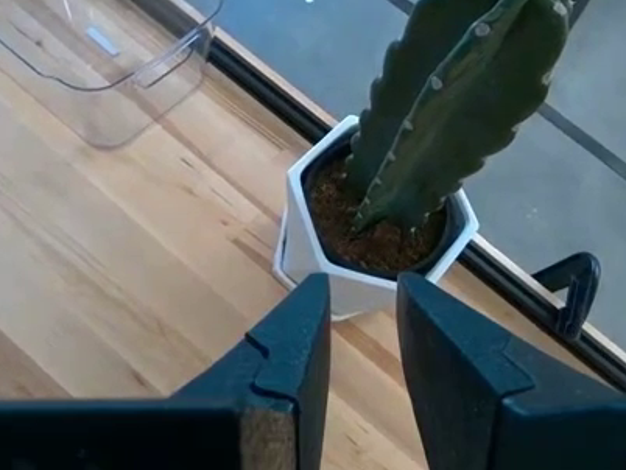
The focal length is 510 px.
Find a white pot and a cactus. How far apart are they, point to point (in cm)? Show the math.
White pot: at (362, 291), depth ≈ 35.6 cm
Cactus: at (461, 86), depth ≈ 21.2 cm
Offset in the image plane ≈ 11.4 cm
Depth offset = 35.6 - 21.2 = 14.4 cm
Straight-line distance = √(offset in the image plane² + depth offset²) = √(11.4² + 14.4²) = 18.4 cm
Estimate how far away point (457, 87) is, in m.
0.21
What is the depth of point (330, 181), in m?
0.38
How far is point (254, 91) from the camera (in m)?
0.54
